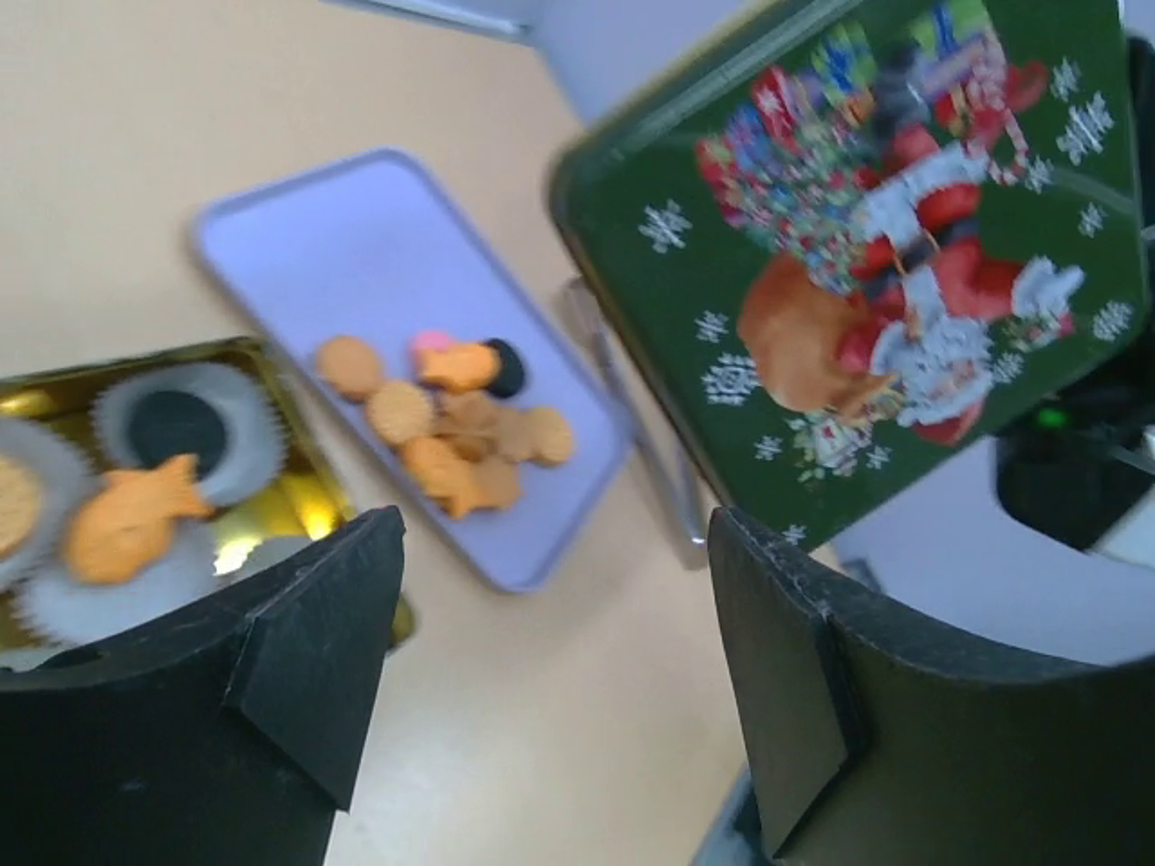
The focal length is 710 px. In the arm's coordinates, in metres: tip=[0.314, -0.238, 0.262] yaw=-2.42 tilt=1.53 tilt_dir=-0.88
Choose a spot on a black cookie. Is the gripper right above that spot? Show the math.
Black cookie: at (170, 423)
Spot straight below the gripper: (183, 738)
Offset right in the image ≈ -0.053 m
Offset up in the image ≈ 0.133 m
Image right, in the arm's axes = (cos(yaw), sin(yaw)) = (cos(-2.42), sin(-2.42)) = (-0.751, -0.661)
Image up, in the arm's axes = (-sin(yaw), cos(yaw)) = (0.661, -0.751)
Move = offset right * image right + offset up * image up = -0.053 * (-0.751, -0.661) + 0.133 * (0.661, -0.751) = (0.128, -0.065) m
New position = tip + move = (0.314, -0.238) + (0.128, -0.065) = (0.442, -0.303) m
Length of the move = sqrt(0.128^2 + (-0.065)^2) = 0.144 m
Lined up (within 0.02 m)? 0.144 >= 0.02, so no
